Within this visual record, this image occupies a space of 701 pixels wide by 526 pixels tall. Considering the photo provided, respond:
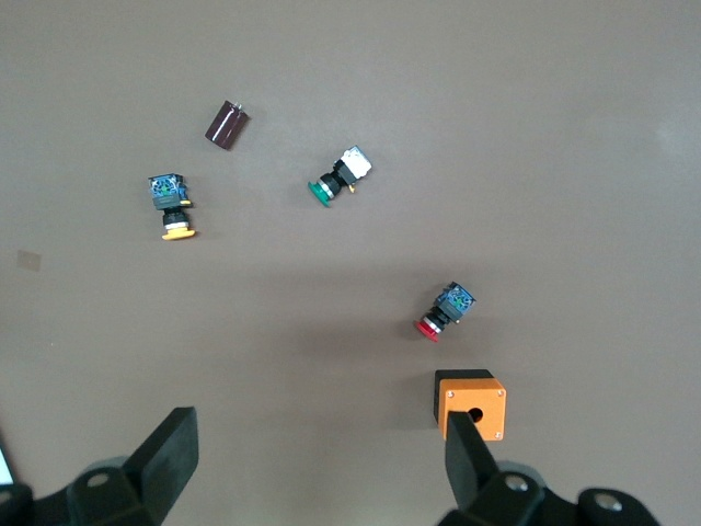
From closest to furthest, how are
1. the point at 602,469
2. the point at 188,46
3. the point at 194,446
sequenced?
the point at 194,446 < the point at 188,46 < the point at 602,469

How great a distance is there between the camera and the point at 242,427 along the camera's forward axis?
597mm

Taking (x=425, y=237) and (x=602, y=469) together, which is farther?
(x=602, y=469)

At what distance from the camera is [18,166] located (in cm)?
53.0

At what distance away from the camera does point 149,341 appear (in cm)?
57.3

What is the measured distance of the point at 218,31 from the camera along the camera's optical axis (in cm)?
51.0

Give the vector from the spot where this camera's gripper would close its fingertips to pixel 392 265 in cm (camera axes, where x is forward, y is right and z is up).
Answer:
(40.1, 6.3, 5.8)

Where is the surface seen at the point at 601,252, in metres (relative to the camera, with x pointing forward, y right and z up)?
(0.569, 0.336, 0.016)

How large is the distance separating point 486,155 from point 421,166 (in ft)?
0.282

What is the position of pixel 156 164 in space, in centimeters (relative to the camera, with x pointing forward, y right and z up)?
(53.5, -25.0, 12.7)

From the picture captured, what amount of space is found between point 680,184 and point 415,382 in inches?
17.41

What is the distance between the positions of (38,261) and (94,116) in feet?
0.667

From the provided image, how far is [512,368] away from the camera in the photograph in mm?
594

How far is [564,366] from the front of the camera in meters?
0.595

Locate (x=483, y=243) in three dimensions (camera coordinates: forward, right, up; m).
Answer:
(0.563, 0.173, 0.028)

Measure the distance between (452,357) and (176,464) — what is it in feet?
1.640

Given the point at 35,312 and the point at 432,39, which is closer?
the point at 432,39

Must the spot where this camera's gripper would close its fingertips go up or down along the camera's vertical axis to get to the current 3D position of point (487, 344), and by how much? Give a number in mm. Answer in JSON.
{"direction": "down", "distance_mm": 51}

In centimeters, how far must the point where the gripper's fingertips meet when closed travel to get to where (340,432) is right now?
47.4

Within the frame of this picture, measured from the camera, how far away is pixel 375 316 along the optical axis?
57.6 centimetres

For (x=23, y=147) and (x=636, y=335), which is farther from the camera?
(x=636, y=335)

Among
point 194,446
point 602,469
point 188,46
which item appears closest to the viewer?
point 194,446

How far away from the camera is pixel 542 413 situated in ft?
1.989

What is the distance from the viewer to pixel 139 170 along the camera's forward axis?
1.757ft

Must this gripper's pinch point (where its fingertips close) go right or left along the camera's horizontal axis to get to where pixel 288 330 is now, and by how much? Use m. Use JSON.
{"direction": "left", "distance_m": 0.077}

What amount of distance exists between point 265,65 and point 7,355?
52.0 cm

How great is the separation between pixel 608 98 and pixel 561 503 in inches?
22.78
